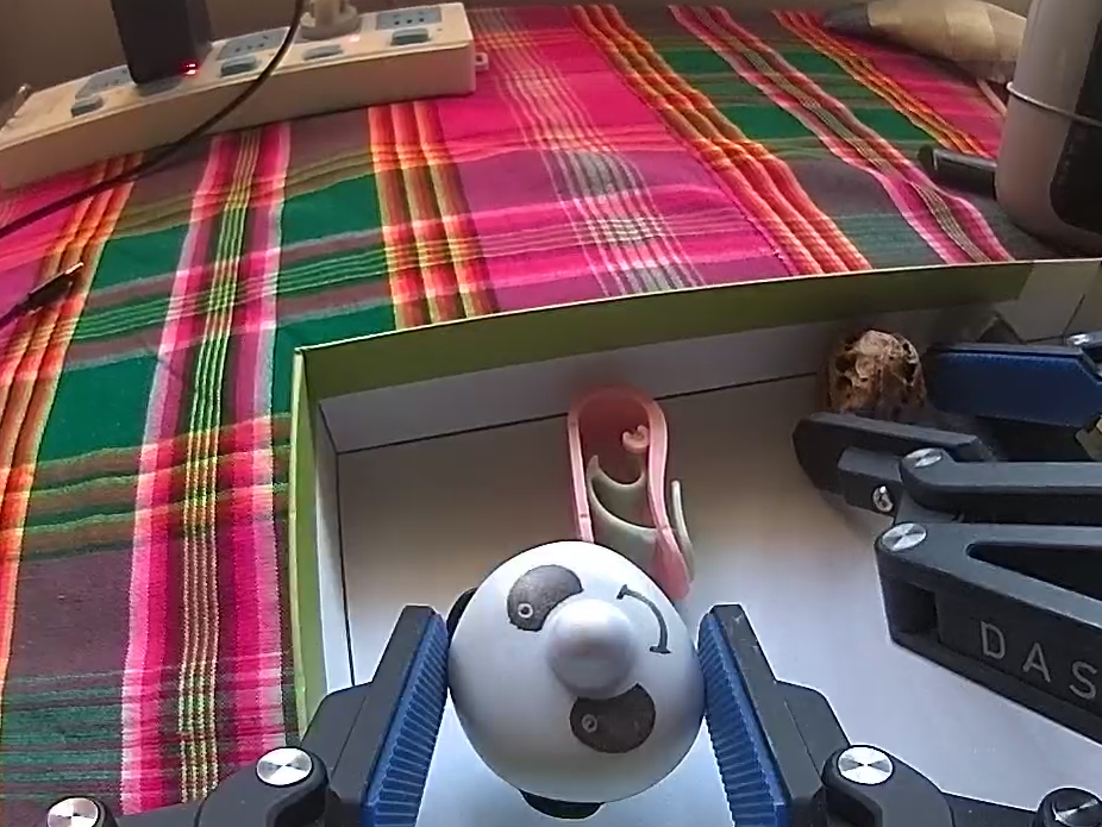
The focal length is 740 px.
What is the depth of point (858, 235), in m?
0.247
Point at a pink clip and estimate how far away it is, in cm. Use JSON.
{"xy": [619, 432], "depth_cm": 15.9}
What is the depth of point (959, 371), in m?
0.168
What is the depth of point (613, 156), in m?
0.274
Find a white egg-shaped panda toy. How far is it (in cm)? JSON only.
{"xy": [573, 663], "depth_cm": 10.4}
